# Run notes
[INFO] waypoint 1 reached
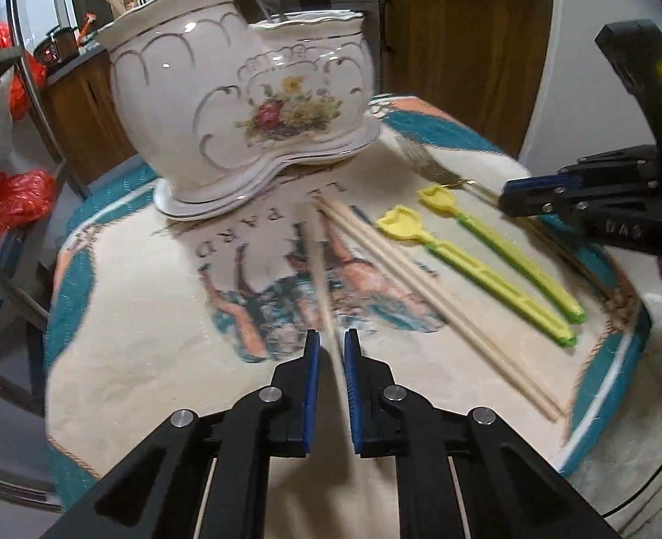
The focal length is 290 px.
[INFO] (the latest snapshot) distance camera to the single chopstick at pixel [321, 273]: 6.1 inches.
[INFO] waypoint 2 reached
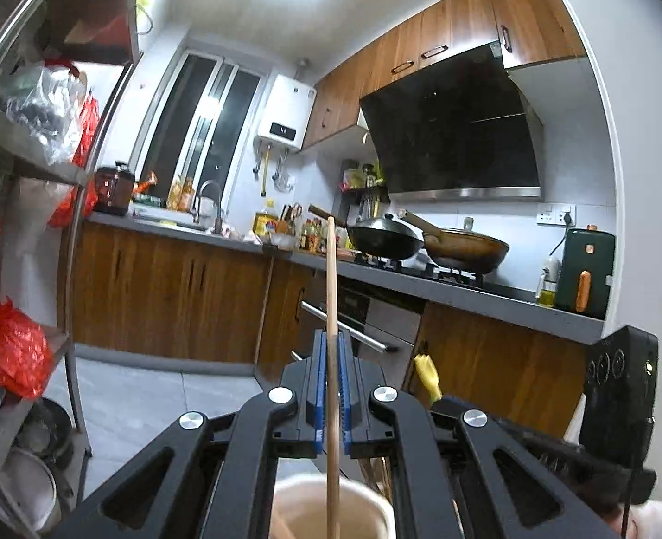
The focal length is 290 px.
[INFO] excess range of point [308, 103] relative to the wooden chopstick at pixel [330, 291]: 69.9 inches.
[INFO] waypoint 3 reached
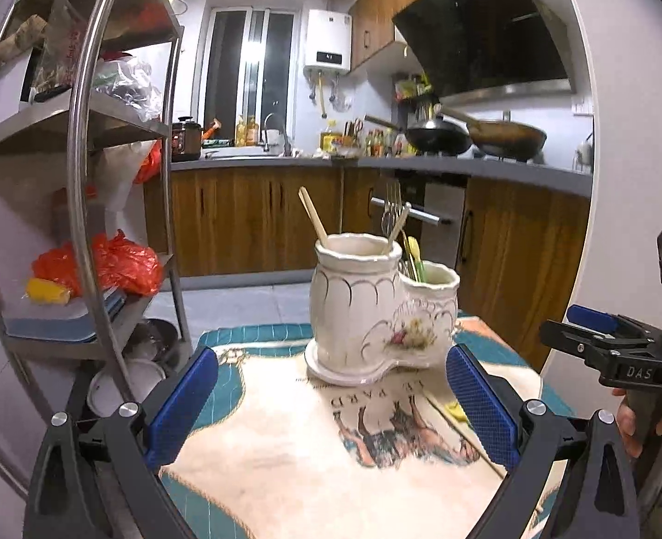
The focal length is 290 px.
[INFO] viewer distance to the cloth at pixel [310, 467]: 7.7 inches.
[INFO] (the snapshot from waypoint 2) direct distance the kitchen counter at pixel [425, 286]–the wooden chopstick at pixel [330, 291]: 20.9 inches.
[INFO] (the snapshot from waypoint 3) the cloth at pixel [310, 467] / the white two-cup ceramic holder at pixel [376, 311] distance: 6.0 inches.
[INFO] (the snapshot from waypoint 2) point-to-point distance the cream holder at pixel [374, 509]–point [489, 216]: 48.6 inches.
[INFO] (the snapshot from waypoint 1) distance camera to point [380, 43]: 20.0 inches.
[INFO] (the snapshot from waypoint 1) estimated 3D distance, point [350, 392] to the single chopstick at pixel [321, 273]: 3.2 inches.
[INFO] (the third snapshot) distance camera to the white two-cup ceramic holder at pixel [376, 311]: 10.1 inches.
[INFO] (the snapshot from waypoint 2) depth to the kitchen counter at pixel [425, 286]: 25.0 inches.
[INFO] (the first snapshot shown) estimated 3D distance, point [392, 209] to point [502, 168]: 4.8 inches.
